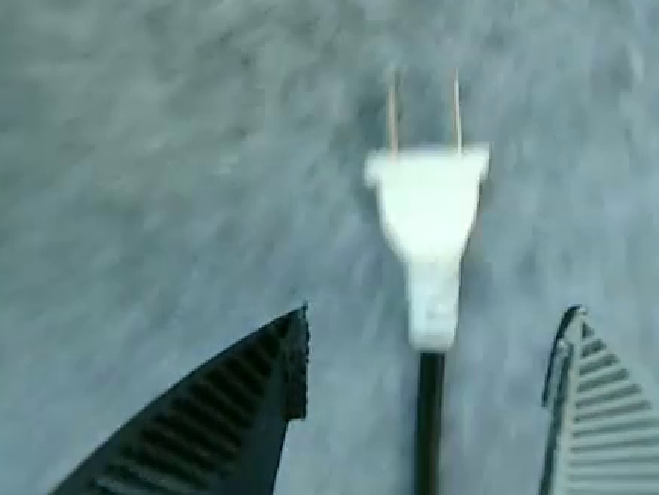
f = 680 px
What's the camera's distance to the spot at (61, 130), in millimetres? Estimated at 171 millimeters.
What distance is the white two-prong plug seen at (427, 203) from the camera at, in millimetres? That's 144 millimeters.
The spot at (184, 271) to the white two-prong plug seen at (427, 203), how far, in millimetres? They're about 63 millimeters apart.
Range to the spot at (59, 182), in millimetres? Depth: 173 millimeters.
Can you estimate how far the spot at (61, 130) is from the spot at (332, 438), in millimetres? My estimate is 101 millimeters.
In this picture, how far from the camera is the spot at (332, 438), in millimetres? 163 millimeters from the camera.
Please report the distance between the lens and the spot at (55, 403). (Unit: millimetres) Around 182 millimeters.
